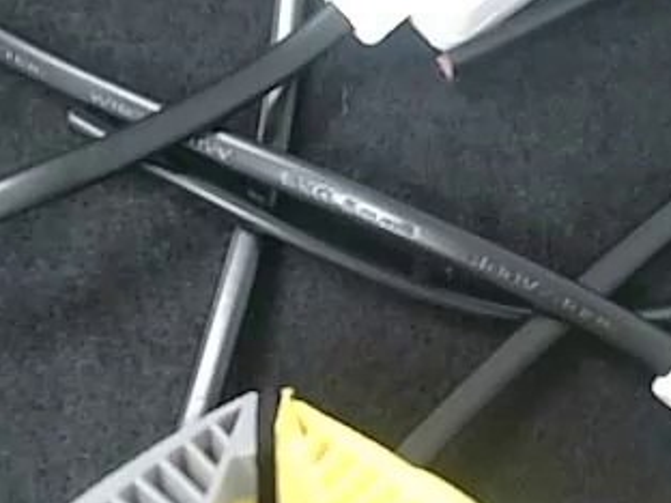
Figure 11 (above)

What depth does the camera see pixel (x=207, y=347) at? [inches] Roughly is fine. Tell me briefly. 5 inches.
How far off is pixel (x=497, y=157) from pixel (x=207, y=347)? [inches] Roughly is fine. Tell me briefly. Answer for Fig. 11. I get 2 inches.
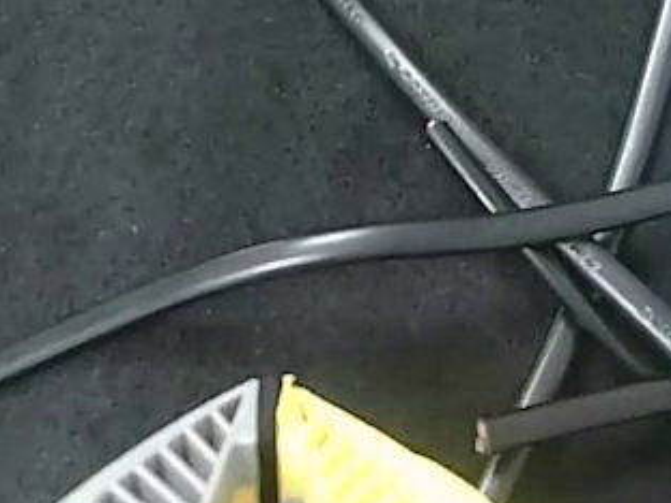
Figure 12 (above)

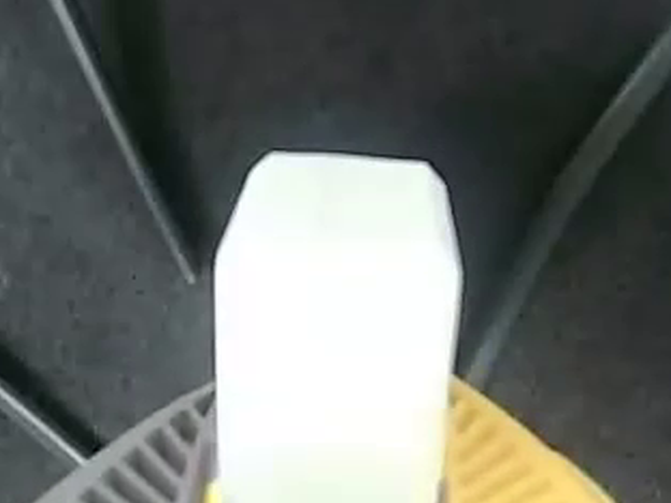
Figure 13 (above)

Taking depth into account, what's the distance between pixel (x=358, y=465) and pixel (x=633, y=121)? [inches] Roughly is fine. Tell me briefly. My estimate is 2 inches.
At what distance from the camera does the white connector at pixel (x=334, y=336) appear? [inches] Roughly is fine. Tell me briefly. Looks like 4 inches.
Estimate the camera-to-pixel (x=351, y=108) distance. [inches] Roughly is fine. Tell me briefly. Roughly 5 inches from the viewpoint.
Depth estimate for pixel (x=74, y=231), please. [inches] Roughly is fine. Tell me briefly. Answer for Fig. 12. Close to 6 inches.
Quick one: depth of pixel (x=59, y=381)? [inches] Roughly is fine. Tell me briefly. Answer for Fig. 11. It's about 5 inches away.
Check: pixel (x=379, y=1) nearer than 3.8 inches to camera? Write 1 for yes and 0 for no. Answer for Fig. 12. 0
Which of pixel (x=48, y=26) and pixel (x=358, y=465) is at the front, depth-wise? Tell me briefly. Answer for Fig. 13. The nearer one is pixel (x=358, y=465).
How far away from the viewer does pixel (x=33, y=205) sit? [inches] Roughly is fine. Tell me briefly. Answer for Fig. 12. Roughly 6 inches from the viewpoint.
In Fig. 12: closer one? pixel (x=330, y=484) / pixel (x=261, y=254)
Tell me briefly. That's pixel (x=330, y=484).
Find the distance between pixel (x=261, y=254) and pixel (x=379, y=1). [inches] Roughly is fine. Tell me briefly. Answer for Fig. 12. Close to 2 inches.
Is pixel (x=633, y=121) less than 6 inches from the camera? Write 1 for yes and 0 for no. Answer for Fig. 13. 1
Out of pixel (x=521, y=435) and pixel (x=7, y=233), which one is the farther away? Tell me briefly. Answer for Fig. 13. Probably pixel (x=7, y=233).
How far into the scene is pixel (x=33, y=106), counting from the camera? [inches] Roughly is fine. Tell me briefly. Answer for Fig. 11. It's roughly 6 inches from the lens.
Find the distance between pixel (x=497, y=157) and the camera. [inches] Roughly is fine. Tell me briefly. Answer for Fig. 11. Pixel (x=497, y=157) sits about 5 inches away.
